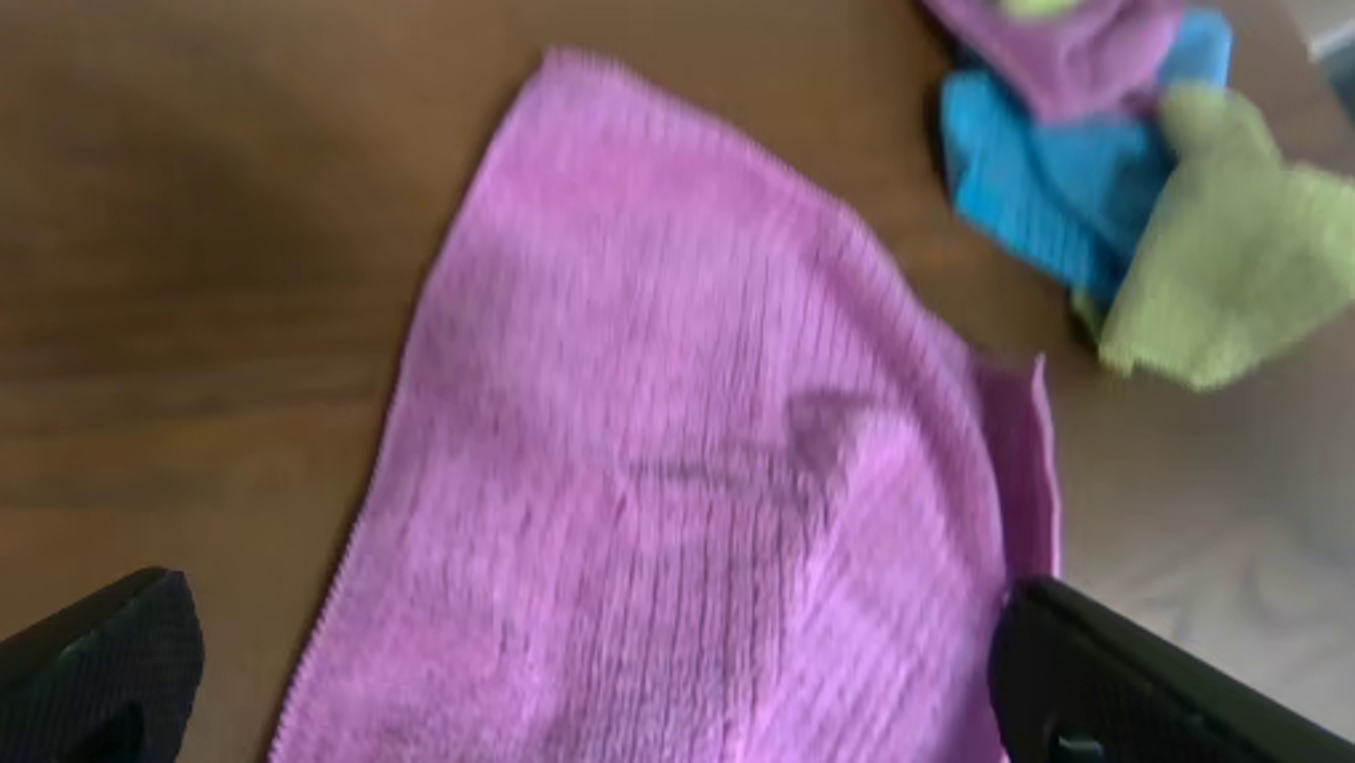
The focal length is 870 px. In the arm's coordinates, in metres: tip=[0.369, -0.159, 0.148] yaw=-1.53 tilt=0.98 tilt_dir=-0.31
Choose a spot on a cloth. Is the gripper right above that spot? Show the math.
Cloth: pixel (1265, 233)
Going straight down, the gripper lands at: (302, 670)
Gap right in the image ≈ 0.387 m
Gap up in the image ≈ 0.194 m
Image right, in the arm's axes = (cos(yaw), sin(yaw)) = (cos(-1.53), sin(-1.53)) = (0.041, -0.999)
Image up, in the arm's axes = (-sin(yaw), cos(yaw)) = (0.999, 0.041)
Move = gap right * image right + gap up * image up = 0.387 * (0.041, -0.999) + 0.194 * (0.999, 0.041) = (0.210, -0.379) m
New position = tip + move = (0.369, -0.159) + (0.210, -0.379) = (0.579, -0.538) m
Length of the move = sqrt(0.210^2 + (-0.379)^2) = 0.433 m
Lined up (within 0.02 m)? 0.433 >= 0.02, so no
